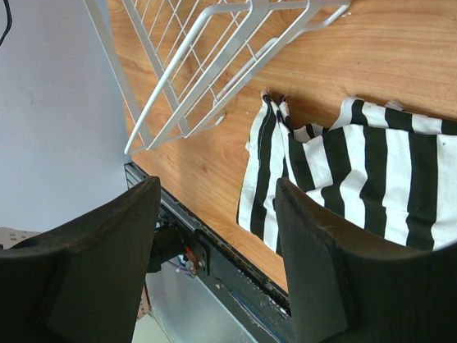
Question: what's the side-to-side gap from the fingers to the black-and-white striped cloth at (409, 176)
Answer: 14.2 centimetres right

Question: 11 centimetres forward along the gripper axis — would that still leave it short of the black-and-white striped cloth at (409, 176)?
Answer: No

